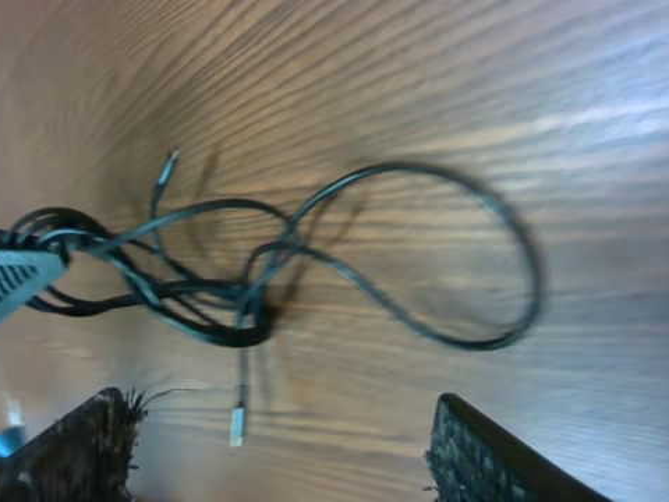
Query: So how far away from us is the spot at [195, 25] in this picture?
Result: 30.3 cm
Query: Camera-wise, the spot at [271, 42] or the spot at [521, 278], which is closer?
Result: the spot at [521, 278]
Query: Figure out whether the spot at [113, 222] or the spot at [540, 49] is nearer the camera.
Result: the spot at [540, 49]
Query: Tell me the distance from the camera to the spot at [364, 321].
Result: 26.9 cm
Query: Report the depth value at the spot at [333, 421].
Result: 30.3 cm
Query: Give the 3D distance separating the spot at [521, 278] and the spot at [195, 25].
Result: 26.3 cm
